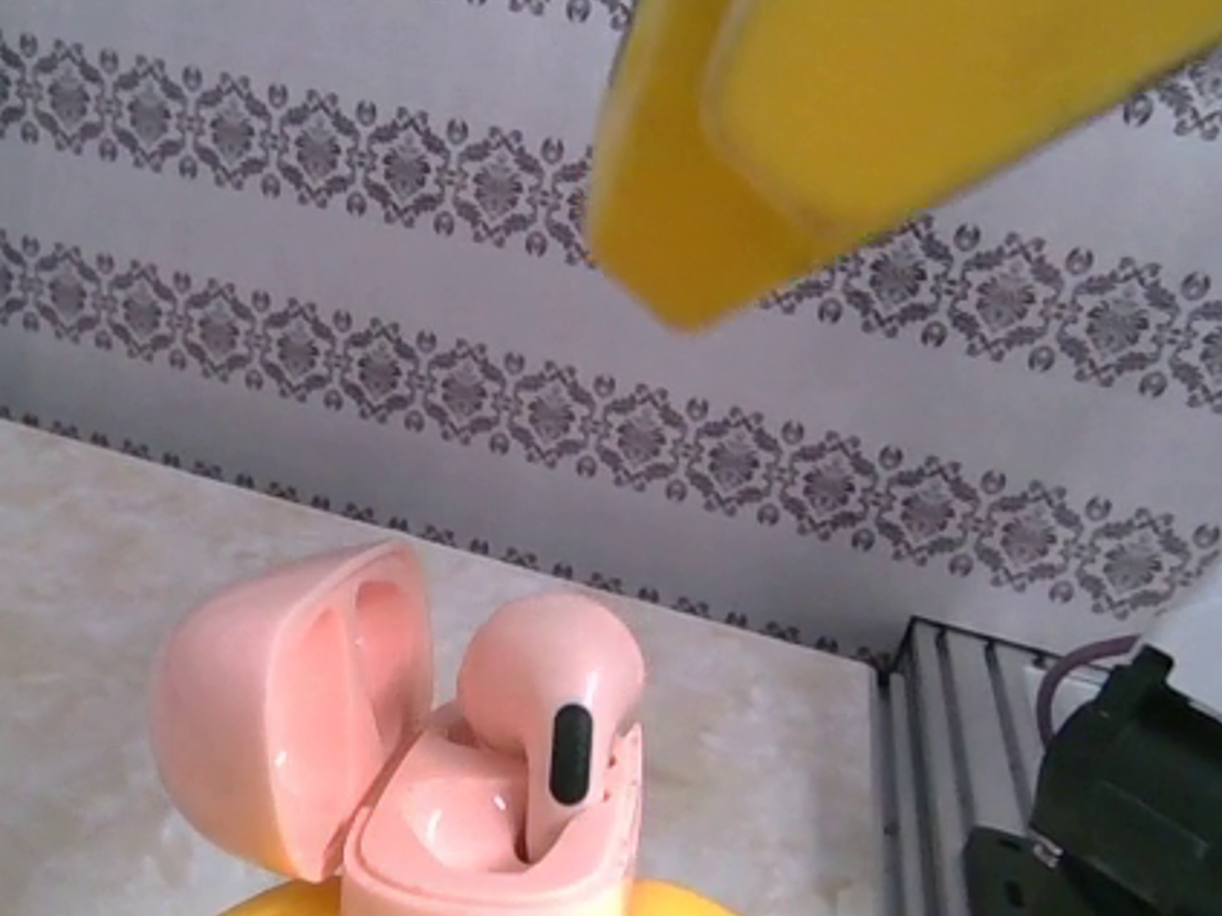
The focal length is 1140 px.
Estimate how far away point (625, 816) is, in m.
0.085
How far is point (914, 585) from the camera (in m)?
0.704
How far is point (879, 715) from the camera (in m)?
0.619
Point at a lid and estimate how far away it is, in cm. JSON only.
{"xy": [293, 683], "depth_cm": 8.1}
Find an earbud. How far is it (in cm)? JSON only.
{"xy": [550, 683], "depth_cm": 9.1}
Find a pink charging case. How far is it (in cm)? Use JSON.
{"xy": [304, 755], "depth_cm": 8.1}
